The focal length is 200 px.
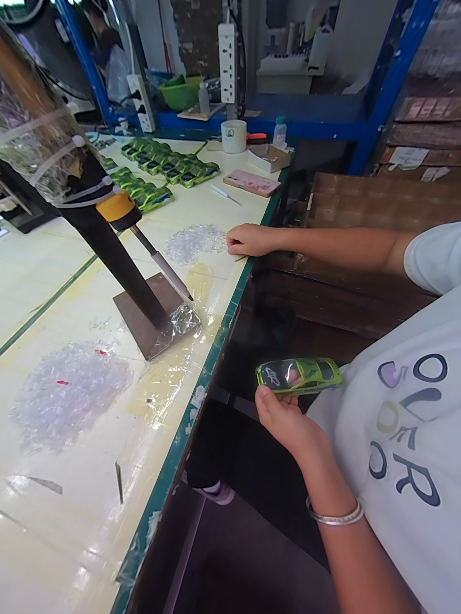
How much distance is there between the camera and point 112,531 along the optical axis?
0.206 metres

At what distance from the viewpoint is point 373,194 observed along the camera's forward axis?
0.690 metres

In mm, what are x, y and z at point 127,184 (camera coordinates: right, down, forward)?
(-286, -339, 549)

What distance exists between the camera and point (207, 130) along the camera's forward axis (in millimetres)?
780

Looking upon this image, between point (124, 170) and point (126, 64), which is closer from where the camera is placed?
point (124, 170)

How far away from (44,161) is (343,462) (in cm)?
44.4

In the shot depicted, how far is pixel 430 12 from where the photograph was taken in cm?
53.8

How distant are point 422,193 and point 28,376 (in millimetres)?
1129

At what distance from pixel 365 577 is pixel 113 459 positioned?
0.953ft

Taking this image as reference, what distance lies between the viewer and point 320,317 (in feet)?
2.133

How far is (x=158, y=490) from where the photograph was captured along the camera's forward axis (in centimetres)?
22.3

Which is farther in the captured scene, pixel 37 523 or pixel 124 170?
pixel 124 170

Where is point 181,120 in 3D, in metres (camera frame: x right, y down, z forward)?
(-0.196, -0.748, 0.795)

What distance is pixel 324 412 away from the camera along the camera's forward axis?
372 mm

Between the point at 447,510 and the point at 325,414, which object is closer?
the point at 447,510

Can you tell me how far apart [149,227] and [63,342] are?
308 mm

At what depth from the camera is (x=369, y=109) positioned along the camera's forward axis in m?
0.741

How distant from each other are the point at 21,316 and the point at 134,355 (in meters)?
0.235

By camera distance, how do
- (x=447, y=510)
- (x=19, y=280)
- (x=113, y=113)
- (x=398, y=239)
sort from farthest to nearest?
(x=113, y=113) > (x=19, y=280) > (x=398, y=239) > (x=447, y=510)

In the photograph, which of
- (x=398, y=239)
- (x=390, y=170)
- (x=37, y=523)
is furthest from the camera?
(x=390, y=170)

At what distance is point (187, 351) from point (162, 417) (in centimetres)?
9.3

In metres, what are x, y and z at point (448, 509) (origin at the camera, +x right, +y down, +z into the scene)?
(0.166, 0.154, 0.151)

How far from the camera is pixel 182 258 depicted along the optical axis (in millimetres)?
420
